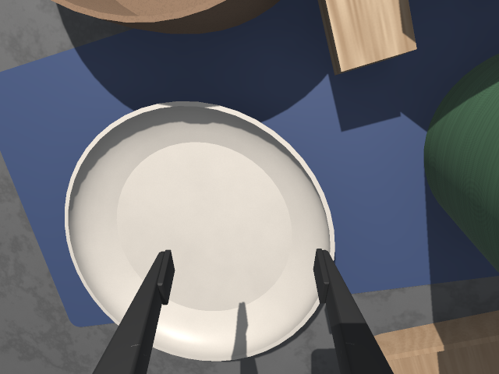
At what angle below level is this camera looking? Roughly 72 degrees.
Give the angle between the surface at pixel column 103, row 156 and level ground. Roughly 42 degrees.
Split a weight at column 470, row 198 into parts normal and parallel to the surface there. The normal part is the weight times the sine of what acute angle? Roughly 3 degrees.
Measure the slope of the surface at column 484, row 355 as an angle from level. Roughly 0 degrees.
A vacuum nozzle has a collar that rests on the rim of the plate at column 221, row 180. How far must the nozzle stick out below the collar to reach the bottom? Roughly 21 mm.
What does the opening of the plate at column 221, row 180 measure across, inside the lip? Roughly 178 mm.
